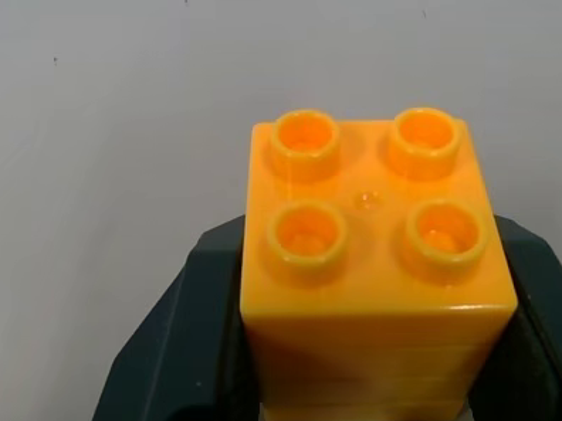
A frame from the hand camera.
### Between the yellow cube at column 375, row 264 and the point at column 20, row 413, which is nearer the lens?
The yellow cube at column 375, row 264

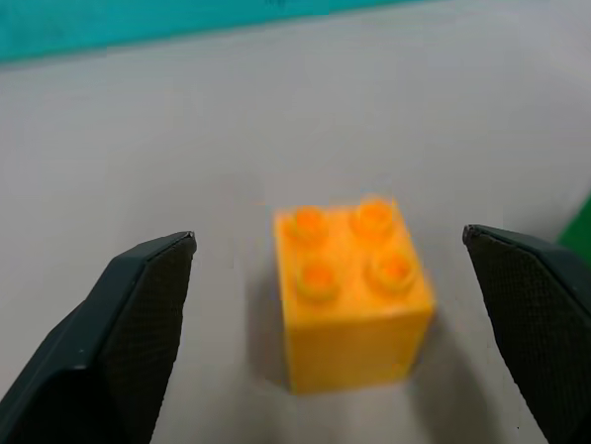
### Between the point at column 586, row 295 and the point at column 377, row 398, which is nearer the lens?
The point at column 586, row 295

